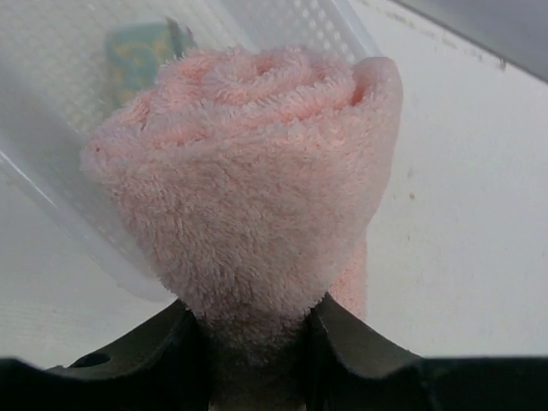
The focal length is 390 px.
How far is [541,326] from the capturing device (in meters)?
0.505

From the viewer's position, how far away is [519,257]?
0.493 m

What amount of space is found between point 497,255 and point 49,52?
1.749 ft

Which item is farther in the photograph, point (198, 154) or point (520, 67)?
point (520, 67)

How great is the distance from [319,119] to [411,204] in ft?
1.250

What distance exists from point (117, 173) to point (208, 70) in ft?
0.126

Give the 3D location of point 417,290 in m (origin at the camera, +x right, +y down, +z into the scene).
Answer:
(0.167, 0.098, 0.445)

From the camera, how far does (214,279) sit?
9.6 cm

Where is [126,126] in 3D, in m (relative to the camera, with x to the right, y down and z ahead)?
(-0.038, -0.020, 0.100)

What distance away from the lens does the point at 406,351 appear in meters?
0.073

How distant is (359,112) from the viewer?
95 millimetres

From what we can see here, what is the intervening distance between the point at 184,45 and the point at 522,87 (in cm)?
44.0

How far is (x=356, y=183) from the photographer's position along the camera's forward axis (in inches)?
3.75

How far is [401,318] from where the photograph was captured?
43.8 cm

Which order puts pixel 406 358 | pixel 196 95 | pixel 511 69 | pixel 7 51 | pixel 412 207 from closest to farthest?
pixel 406 358 < pixel 196 95 < pixel 7 51 < pixel 412 207 < pixel 511 69

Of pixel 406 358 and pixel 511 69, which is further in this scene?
pixel 511 69

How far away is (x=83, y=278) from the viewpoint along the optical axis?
0.339m

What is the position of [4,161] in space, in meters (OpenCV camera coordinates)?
(-0.219, -0.036, 0.317)

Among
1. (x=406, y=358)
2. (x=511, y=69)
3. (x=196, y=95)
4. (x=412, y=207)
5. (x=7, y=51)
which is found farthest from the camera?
(x=511, y=69)

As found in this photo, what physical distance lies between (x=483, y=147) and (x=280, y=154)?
0.472m

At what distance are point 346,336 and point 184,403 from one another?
3.7 centimetres

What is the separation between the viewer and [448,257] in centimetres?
45.8

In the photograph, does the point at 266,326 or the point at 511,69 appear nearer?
the point at 266,326
